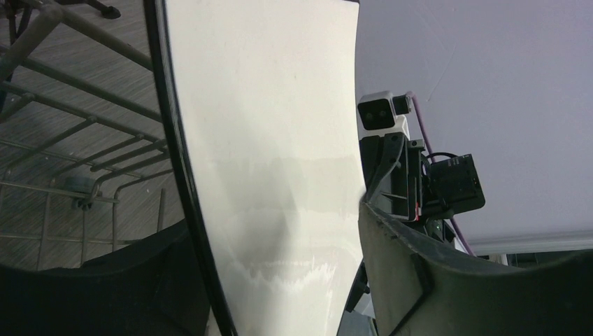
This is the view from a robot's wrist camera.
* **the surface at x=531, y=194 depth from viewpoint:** 26 inches
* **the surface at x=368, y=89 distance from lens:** 24 inches
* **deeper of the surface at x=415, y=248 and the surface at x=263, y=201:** the surface at x=263, y=201
